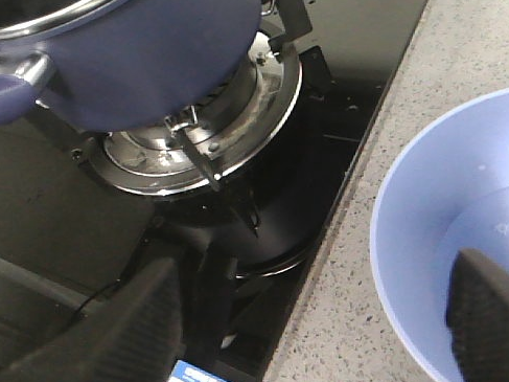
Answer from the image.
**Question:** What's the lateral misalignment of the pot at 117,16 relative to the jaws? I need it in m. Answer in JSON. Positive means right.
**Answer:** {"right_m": -0.095}

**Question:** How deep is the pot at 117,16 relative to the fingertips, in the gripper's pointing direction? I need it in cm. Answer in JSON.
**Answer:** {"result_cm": 15.8}

